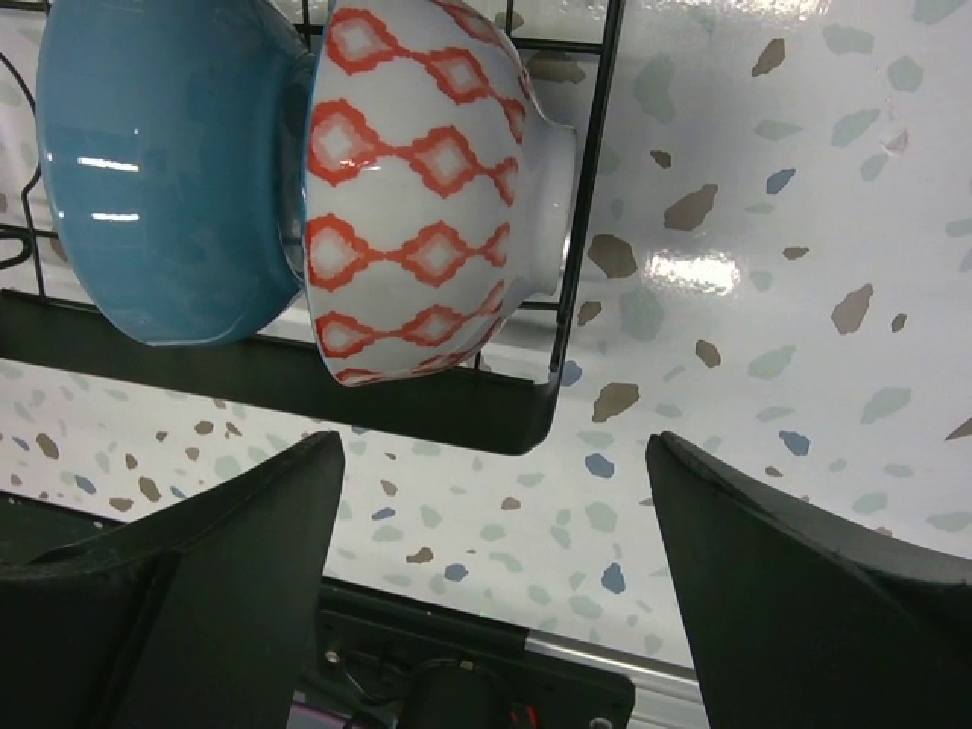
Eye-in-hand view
- What's the sideways correction so the jaws line up with the bowl at 441,170?
- left 1.1 centimeters
- Forward gap along the tool axis between gripper tips and the bowl at 441,170?
- 3.5 centimeters
